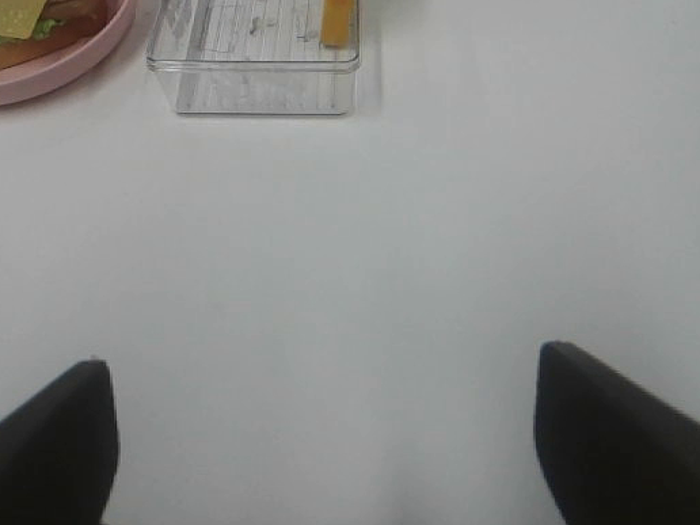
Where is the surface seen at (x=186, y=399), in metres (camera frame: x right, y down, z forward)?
(-0.081, 0.068, 0.340)

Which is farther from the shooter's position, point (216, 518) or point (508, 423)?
point (508, 423)

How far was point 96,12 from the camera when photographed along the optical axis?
0.461m

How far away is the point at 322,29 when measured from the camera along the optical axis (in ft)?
1.510

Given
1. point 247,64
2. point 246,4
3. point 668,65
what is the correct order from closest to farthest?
point 247,64 < point 668,65 < point 246,4

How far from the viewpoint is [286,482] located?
1.051 ft

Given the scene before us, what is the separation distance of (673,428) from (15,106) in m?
0.457

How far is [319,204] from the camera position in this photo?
1.323 ft

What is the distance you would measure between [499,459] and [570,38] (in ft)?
0.998

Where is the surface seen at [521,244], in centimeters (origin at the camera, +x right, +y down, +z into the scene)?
(9.7, -1.0, 39.0)

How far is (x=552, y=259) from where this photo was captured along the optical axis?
38.5 centimetres

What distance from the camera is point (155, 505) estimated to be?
1.031ft

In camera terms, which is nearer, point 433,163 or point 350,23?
point 433,163

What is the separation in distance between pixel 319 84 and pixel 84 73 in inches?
6.74

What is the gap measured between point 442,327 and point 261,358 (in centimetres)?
9.6

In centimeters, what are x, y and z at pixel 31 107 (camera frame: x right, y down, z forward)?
(-21.2, -10.3, 44.1)

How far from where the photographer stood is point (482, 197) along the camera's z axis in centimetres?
40.8

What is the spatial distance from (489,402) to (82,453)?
0.868 feet

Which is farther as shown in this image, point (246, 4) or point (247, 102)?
point (246, 4)

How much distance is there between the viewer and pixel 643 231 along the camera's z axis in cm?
39.6

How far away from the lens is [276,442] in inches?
12.98

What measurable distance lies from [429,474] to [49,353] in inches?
7.90

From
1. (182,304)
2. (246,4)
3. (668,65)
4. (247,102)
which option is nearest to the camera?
(182,304)
